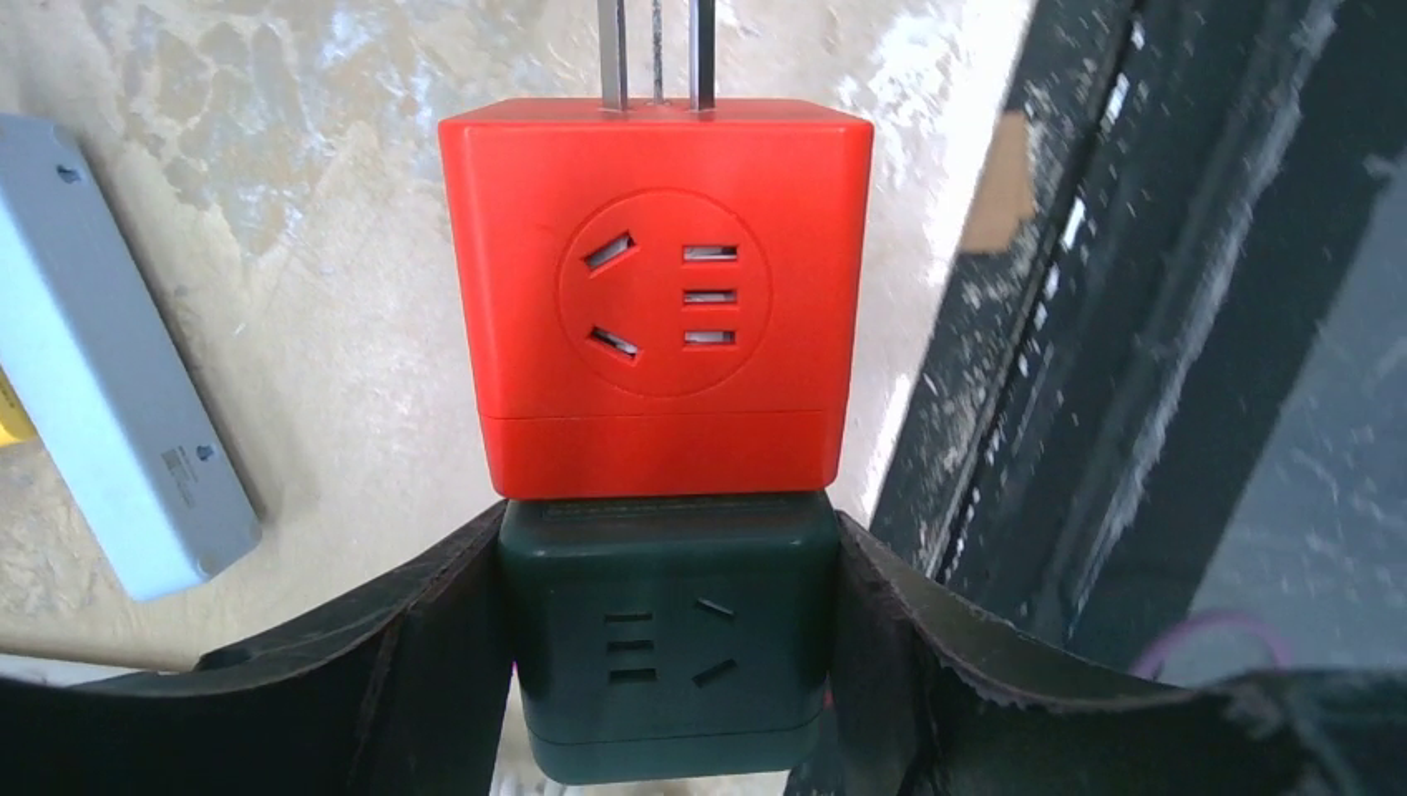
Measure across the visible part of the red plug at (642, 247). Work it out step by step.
Real size: about 5.8 cm
Opposite edges: (457, 254), (862, 239)
Apparent size = sqrt((862 - 457)^2 + (254 - 239)^2) = 405 px
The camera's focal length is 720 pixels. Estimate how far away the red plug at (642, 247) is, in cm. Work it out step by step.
Depth = focal length * real size / apparent size = 720 * 5.8 / 405 = 10.3 cm
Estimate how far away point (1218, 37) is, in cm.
25.7
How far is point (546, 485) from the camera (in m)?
0.12
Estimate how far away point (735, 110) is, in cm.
11.5
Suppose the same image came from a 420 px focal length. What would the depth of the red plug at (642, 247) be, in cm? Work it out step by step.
Depth = focal length * real size / apparent size = 420 * 5.8 / 405 = 6.0 cm
